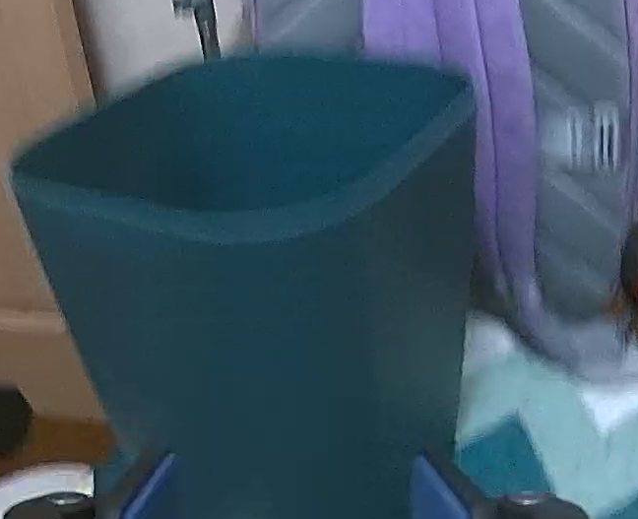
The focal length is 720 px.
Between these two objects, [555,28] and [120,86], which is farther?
[120,86]

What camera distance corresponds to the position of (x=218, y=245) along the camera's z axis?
0.289 meters

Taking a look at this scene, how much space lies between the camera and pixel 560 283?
593 millimetres

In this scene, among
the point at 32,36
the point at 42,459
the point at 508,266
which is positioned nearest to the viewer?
the point at 508,266

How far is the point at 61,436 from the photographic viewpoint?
1149mm

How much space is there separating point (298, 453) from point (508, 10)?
31.3 centimetres

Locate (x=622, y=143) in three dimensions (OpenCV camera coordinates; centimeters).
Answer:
(22.6, -8.8, 51.2)

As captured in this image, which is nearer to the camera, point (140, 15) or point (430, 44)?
point (430, 44)

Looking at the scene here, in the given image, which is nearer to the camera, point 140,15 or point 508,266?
point 508,266

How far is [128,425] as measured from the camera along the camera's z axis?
441 millimetres

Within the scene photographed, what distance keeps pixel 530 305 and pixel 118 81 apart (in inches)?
23.69

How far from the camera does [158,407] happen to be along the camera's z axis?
397 mm

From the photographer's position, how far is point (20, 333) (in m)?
1.075

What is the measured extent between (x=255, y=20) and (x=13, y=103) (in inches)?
16.57

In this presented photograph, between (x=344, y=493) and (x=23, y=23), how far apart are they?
26.31 inches

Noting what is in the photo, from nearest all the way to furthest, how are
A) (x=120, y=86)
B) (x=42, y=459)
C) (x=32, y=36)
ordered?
(x=32, y=36), (x=120, y=86), (x=42, y=459)

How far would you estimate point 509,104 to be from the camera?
1.610 feet

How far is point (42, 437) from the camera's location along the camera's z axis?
1.144 meters

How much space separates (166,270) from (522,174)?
303mm

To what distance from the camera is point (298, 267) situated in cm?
29.5

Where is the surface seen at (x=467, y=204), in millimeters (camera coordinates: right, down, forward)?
(83, -31, 406)

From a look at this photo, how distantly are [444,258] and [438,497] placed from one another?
0.292 meters

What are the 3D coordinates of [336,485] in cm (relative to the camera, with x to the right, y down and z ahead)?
(1.0, 12.2, 38.5)
